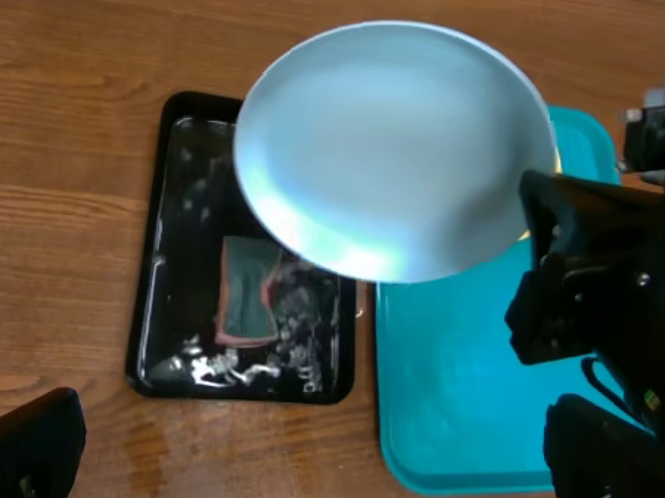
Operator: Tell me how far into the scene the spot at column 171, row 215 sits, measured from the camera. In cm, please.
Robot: around 42.9 centimetres
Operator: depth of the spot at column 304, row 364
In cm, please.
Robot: around 42.9 centimetres
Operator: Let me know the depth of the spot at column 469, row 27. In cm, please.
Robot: around 58.9 centimetres
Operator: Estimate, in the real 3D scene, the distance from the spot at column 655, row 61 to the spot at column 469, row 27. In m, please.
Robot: around 0.282 metres
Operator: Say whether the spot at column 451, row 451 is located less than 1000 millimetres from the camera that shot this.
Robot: yes
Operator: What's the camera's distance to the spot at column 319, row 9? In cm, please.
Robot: around 53.7 centimetres
